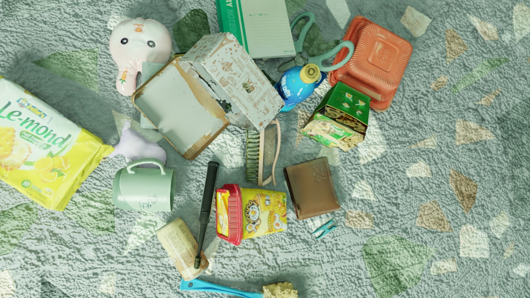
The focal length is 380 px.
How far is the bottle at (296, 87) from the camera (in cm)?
73.0
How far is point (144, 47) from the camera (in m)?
0.740
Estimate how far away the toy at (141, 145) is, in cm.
75.8
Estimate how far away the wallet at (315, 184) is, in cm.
82.1
